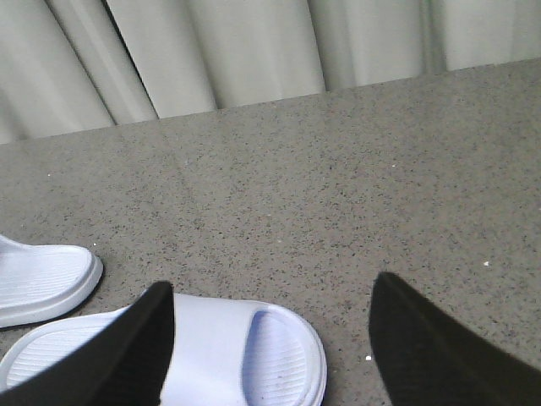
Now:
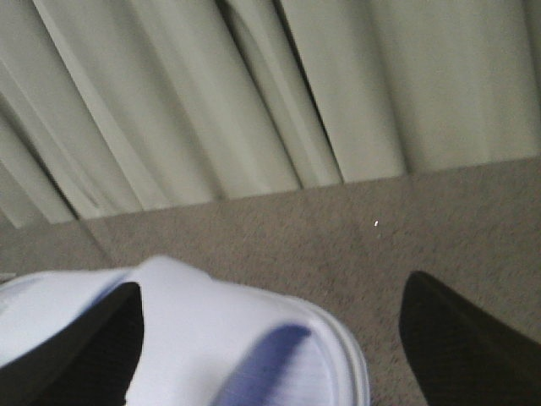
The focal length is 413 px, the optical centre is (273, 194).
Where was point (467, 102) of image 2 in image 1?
[261, 40]
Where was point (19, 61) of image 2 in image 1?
out of view
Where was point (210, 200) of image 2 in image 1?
[10, 140]
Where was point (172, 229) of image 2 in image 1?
out of view
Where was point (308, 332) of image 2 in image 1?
moved
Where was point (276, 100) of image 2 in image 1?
[77, 25]
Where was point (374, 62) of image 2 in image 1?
out of view
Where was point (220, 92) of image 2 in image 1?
[8, 12]
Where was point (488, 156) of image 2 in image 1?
[281, 91]
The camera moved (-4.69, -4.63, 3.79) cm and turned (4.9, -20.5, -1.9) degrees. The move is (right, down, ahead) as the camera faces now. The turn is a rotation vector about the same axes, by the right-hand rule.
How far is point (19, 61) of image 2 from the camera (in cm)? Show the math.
In image 1: out of view, so can't triangulate
Estimated depth ≈ 72.4 cm
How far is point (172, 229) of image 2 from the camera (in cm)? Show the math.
In image 1: out of view, so can't triangulate
Estimated depth ≈ 74.2 cm
